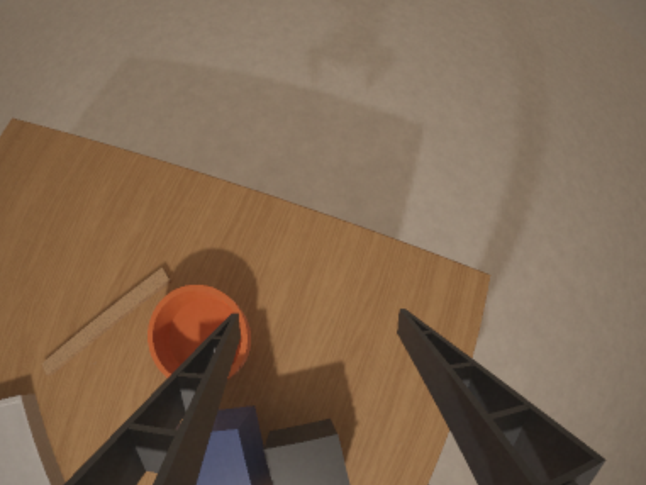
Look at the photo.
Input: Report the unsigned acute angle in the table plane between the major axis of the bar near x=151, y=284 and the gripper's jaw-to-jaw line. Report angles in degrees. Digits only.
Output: 37
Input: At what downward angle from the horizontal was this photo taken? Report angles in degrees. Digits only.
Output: 72
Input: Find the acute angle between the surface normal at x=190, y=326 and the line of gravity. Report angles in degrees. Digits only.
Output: 0
